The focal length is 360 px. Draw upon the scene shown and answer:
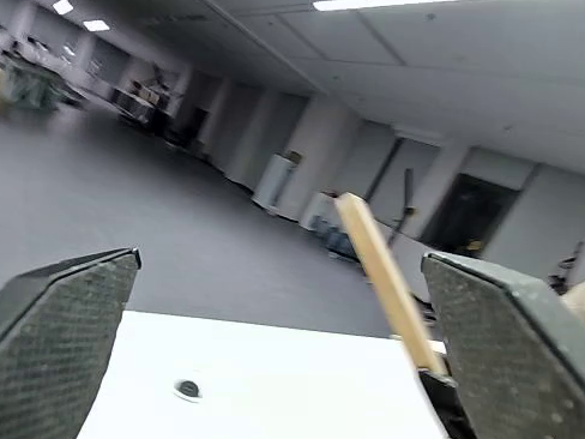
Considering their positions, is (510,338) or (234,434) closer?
(510,338)

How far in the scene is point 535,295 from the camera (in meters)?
0.063

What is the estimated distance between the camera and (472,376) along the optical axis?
7.2 centimetres

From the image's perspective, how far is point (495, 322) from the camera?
6.6cm

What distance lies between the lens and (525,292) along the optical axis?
0.064 m

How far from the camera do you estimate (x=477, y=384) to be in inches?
2.75

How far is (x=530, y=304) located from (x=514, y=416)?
19 mm

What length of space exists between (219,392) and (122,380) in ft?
0.357

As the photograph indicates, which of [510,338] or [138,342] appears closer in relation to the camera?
[510,338]

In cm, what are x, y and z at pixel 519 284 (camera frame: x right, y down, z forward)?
(4.1, 1.2, 6.6)

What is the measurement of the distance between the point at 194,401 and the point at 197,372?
4.8cm

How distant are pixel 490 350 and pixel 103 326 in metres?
0.081

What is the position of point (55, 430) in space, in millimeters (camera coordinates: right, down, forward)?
(-42, 38, 62)

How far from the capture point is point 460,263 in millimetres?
80

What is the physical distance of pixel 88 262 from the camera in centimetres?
7.8

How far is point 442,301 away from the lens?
0.086 metres

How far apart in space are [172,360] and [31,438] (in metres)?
0.403

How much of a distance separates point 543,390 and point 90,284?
3.29 inches

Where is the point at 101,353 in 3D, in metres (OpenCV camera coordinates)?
(-0.043, 0.030, 0.079)

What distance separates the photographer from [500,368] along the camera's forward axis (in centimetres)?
6.3
